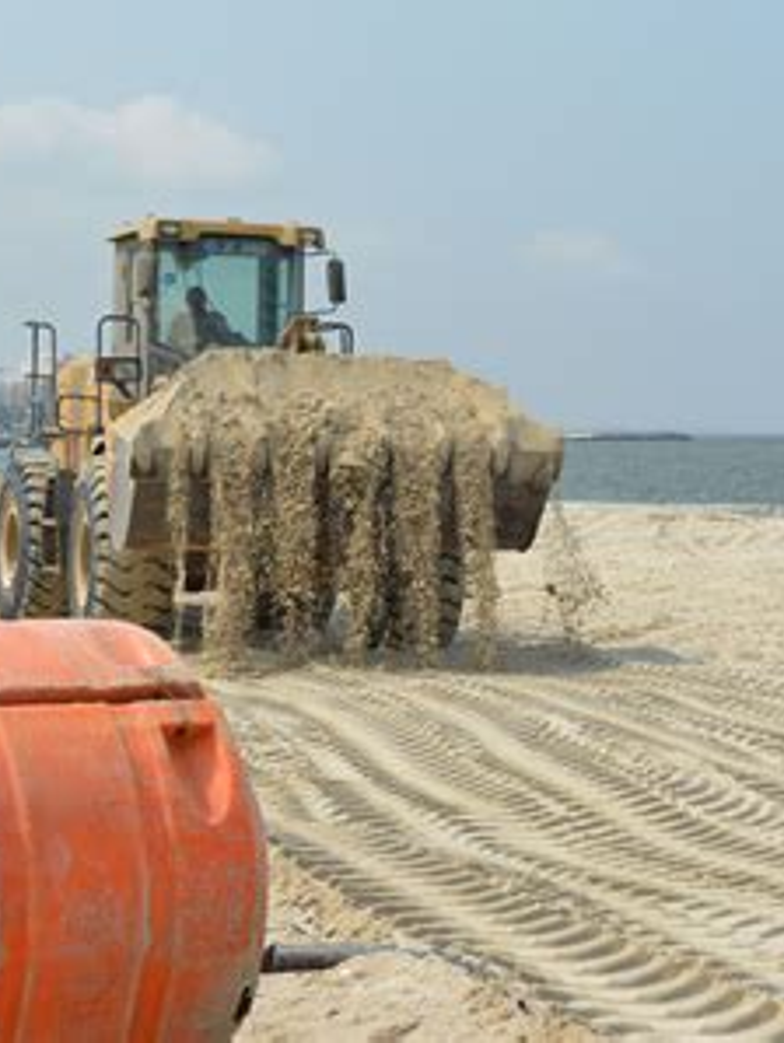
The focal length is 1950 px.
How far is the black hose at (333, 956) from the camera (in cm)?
458.2
